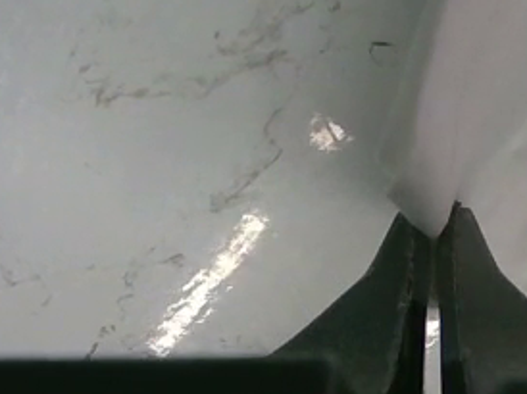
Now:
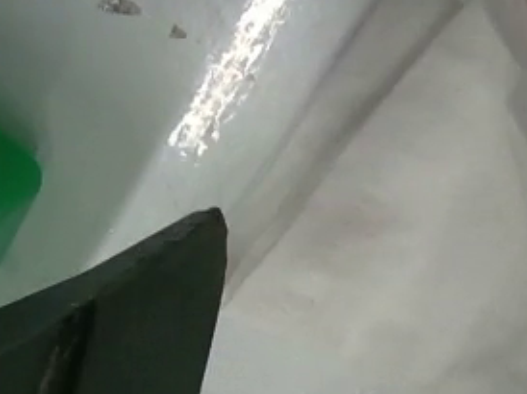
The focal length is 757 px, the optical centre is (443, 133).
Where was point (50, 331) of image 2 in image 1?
on the gripper
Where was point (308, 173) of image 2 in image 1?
out of view
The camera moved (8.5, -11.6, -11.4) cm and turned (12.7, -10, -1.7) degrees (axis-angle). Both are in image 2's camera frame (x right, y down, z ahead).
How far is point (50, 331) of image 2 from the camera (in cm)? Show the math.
Match in image 1: it moves with the camera, so can't triangulate
Estimated depth ≈ 8.6 cm
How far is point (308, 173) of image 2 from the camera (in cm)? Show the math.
Match in image 1: out of view, so can't triangulate
Estimated depth ≈ 19.7 cm
